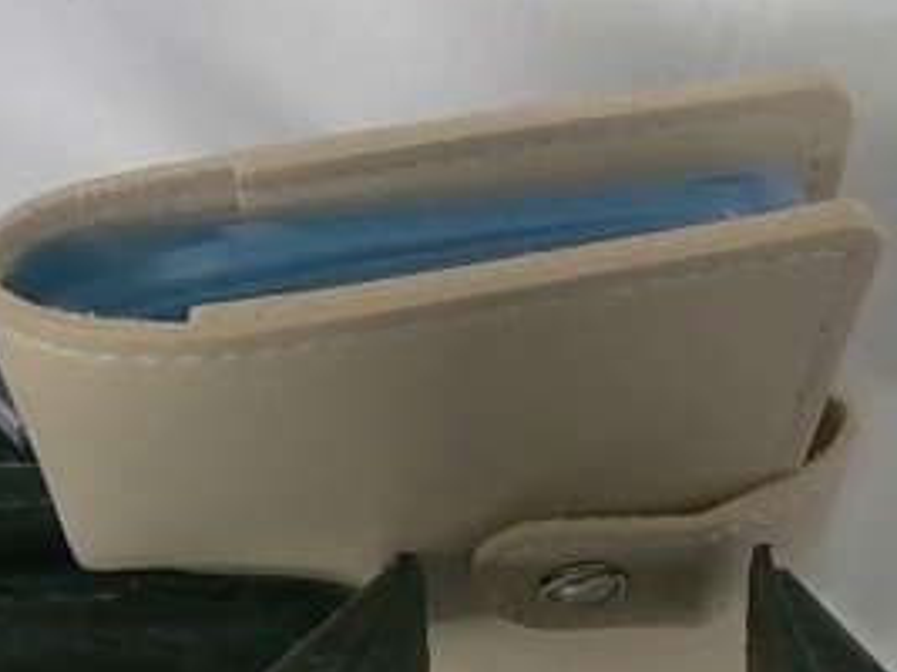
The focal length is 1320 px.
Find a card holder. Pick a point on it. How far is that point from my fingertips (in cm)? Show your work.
Where the fingertips would meet: pixel (587, 595), depth ~ 14.9 cm
Card holder: pixel (582, 414), depth ~ 12.2 cm
Ahead = object depth - fingertip depth = 12.2 - 14.9 = -2.7 cm
Right of the fingertips ~ 0.1 cm
Down from the fingertips ~ -2.0 cm
Straight-line distance = sqrt(ahead**2 + right**2 + down**2) = sqrt((-2.7)**2 + 0.1**2 + (-2.0)**2) = 3.4 cm
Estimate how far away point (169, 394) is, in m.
0.108
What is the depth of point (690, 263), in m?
0.109
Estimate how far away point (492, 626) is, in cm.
14.8
